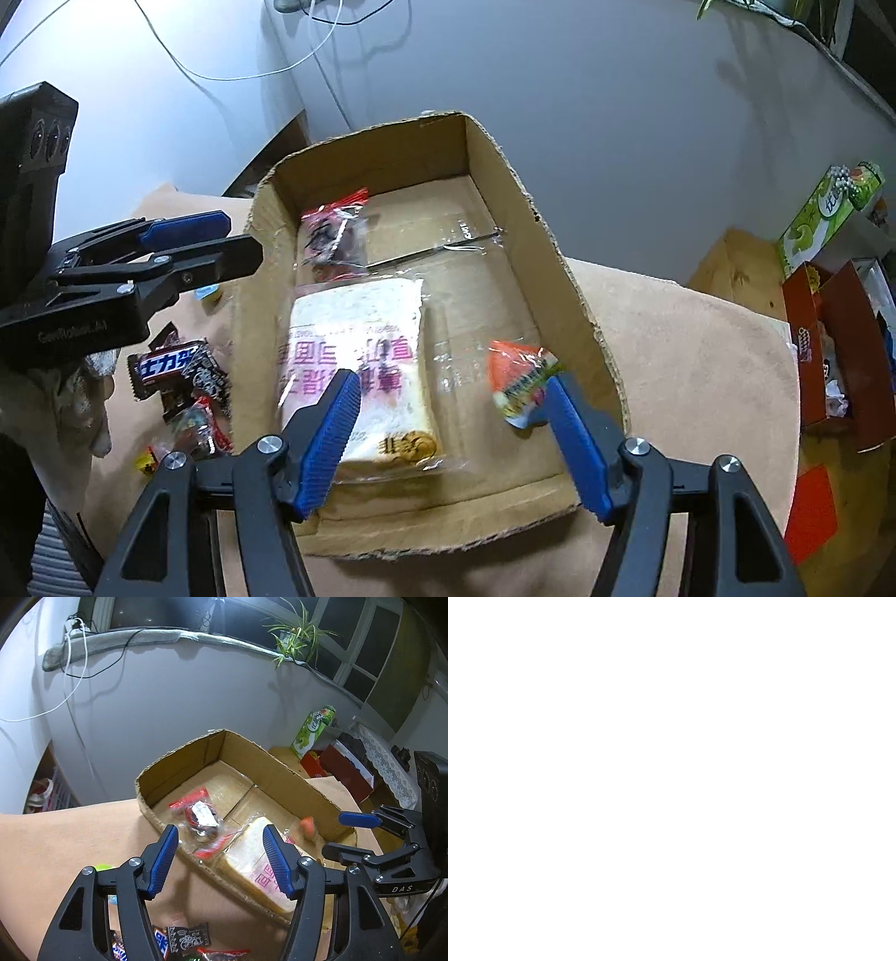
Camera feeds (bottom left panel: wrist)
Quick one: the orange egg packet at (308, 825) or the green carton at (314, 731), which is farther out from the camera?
green carton
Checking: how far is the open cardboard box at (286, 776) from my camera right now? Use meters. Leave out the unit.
0.235
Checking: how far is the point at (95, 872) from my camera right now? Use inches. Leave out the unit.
2.4
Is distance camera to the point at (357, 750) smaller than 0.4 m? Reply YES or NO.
NO.
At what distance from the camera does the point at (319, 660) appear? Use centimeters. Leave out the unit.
118.8
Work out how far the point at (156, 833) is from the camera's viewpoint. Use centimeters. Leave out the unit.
18.8
